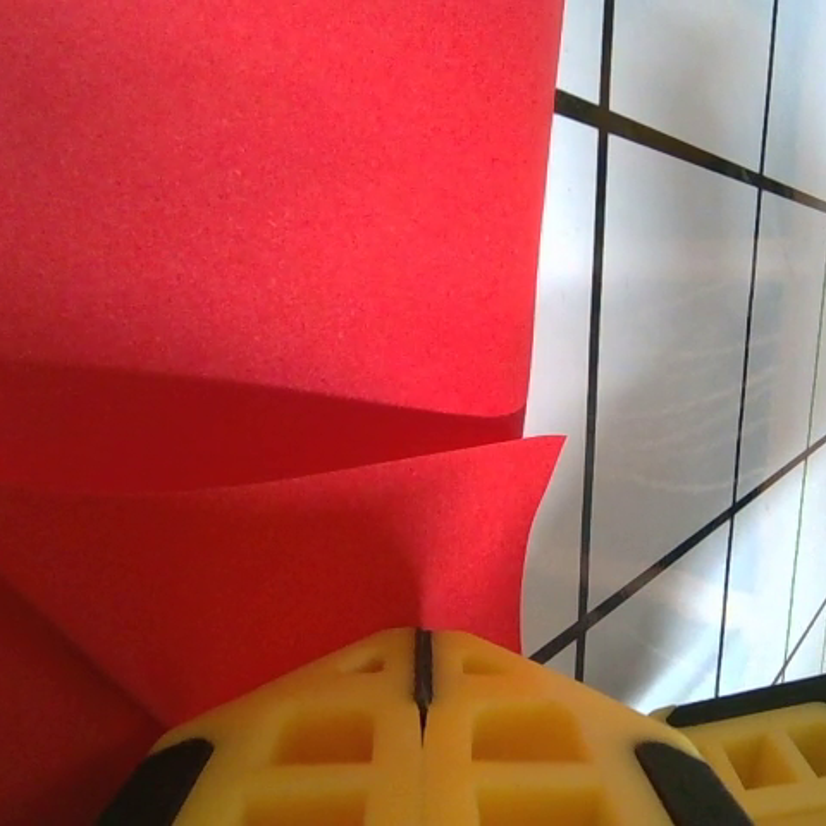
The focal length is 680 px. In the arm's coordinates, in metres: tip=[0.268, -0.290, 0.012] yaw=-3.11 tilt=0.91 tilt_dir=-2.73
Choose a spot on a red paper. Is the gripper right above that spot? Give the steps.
Red paper: at (203, 250)
Where the gripper would land: (396, 653)
Gap right in the picture ≈ -0.028 m
Gap up in the picture ≈ 0.054 m
Picture right, in the arm's axes = (cos(yaw), sin(yaw)) = (cos(-3.11), sin(-3.11)) = (-1.000, -0.032)
Picture up, in the arm's axes = (-sin(yaw), cos(yaw)) = (0.032, -1.000)
Move = gap right × picture right + gap up × picture up = -0.028 × (-1.000, -0.032) + 0.054 × (0.032, -1.000) = (0.030, -0.053) m
Target = tip + move = (0.268, -0.290) + (0.030, -0.053) = (0.298, -0.343) m
Distance to move = √(0.030² + (-0.053)²) = 0.061 m
Lined up (within 0.02 m)? 0.061 ≥ 0.02, so no
